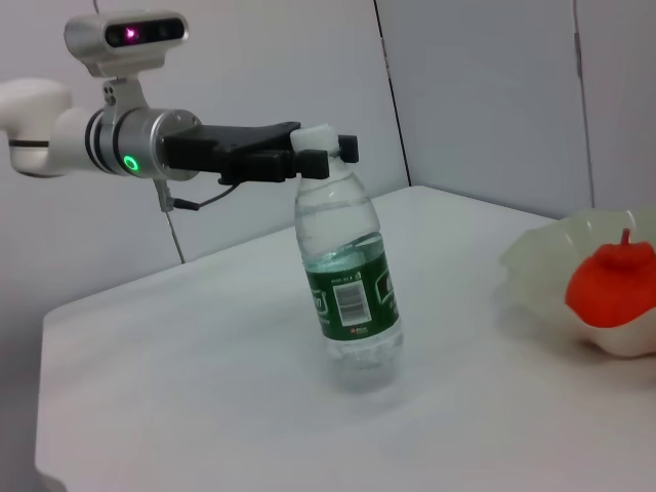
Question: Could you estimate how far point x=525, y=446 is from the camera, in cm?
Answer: It's about 40.5cm away.

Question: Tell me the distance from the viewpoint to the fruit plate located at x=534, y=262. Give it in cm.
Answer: Estimated at 56.1cm.

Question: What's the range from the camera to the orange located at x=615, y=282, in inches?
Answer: Maybe 18.4in.

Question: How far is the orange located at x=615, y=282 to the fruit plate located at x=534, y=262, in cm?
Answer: About 10.0cm apart.

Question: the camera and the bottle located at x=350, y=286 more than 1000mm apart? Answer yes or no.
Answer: No.

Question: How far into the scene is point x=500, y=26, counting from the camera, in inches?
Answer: 29.2in.

